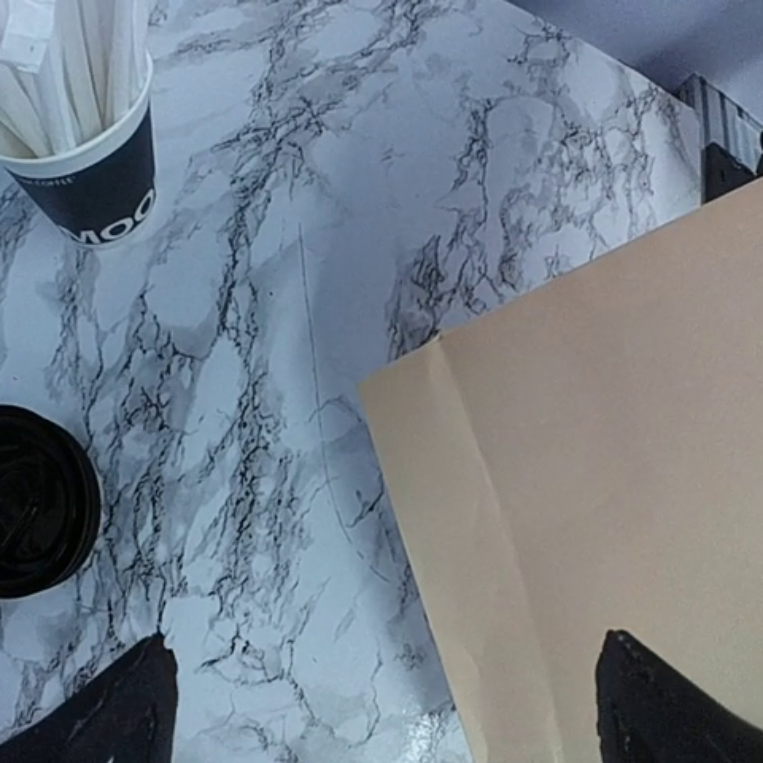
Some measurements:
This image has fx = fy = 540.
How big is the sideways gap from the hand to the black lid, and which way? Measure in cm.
To line the gripper up with the black lid, it needs to move 18.0 centimetres left.
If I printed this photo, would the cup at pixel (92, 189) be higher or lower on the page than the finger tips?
In the photo, the cup at pixel (92, 189) appears higher than the finger tips.
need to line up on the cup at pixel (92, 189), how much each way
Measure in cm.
The lateral and vertical move bringing the gripper in line with the cup at pixel (92, 189) is 13.6 centimetres left and 8.4 centimetres up.
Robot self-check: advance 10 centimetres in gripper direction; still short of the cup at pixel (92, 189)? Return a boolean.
true
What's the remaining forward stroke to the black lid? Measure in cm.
The along-axis distance from the fingertips to the black lid works out to 10.9 centimetres.
